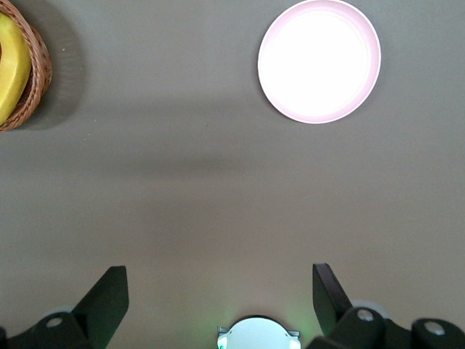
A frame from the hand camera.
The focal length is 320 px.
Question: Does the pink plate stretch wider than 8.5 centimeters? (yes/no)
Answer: yes

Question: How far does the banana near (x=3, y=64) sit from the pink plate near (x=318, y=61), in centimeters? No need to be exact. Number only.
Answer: 52

